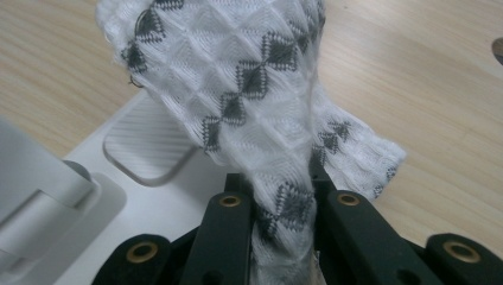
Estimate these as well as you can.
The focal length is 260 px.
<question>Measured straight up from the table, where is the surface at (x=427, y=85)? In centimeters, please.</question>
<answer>0.0 cm</answer>
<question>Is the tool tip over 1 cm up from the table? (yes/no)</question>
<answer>yes</answer>
